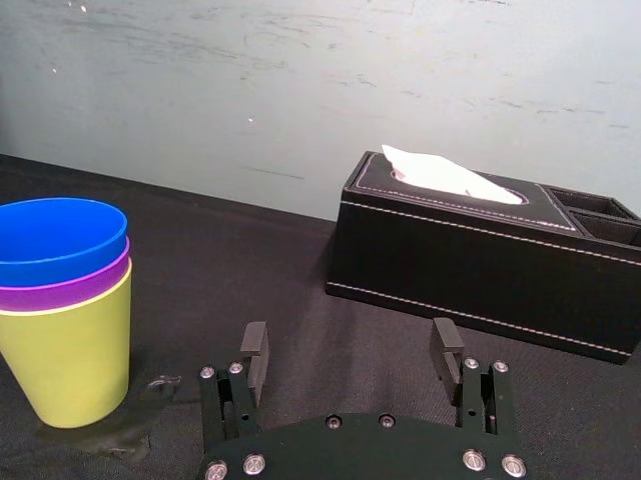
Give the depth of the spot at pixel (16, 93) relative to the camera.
79cm from the camera.
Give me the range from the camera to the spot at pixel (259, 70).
I'd say 66cm.
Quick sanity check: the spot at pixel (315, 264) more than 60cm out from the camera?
no
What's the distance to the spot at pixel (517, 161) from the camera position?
Approximately 63cm.
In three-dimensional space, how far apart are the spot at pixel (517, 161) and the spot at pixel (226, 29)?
Looks like 52cm.
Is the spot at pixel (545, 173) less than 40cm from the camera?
no
